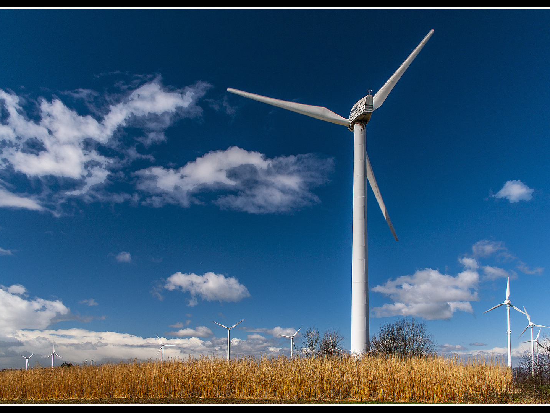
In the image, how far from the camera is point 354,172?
38.3 metres

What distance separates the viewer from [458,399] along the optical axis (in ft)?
71.3

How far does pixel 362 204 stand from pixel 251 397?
19516mm

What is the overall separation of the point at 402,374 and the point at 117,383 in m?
18.4

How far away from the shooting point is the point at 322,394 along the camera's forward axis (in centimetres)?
2387

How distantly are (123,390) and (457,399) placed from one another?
20513mm

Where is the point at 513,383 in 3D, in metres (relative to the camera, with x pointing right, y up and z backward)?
(14.33, -10.59, -23.92)

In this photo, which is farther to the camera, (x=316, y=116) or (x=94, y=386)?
(x=316, y=116)

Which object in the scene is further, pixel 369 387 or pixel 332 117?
pixel 332 117

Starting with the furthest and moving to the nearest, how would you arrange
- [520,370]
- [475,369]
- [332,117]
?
1. [332,117]
2. [520,370]
3. [475,369]

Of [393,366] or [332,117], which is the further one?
[332,117]

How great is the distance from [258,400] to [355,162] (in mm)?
23516

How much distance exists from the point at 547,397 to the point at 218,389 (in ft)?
62.1

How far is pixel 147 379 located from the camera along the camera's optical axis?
26.5 m

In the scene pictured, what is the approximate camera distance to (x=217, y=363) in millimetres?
27078

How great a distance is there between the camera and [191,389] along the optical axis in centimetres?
2572

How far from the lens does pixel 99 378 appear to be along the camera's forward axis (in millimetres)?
28055

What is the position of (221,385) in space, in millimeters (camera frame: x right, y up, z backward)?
(-3424, -11420, -25561)

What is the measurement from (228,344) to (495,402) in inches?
1377

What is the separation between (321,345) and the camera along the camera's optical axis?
64.9m

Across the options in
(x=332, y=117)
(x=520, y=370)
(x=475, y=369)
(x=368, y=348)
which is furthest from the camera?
(x=332, y=117)

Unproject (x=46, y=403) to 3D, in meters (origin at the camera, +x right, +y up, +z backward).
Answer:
(-14.63, -12.58, -25.61)

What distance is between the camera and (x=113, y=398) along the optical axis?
26034 mm
